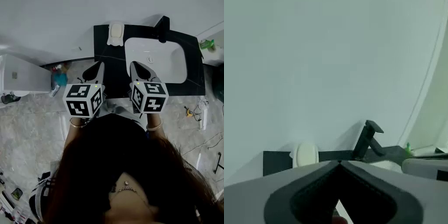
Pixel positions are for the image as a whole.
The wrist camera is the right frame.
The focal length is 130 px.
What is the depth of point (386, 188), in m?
0.062
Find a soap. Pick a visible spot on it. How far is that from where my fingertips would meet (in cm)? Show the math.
Where the fingertips would meet: at (345, 157), depth: about 11.0 cm
Soap: at (307, 154), depth: about 39.8 cm
Forward = object depth - fingertip depth = 39.8 - 11.0 = 28.8 cm
Right of the fingertips: about -10.2 cm
Down from the fingertips: about 12.9 cm
Total distance = sqrt(forward^2 + right^2 + down^2) = sqrt(28.8^2 + (-10.2)^2 + 12.9^2) = 33.2 cm
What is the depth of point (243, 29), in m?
0.274
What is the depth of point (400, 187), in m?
0.061
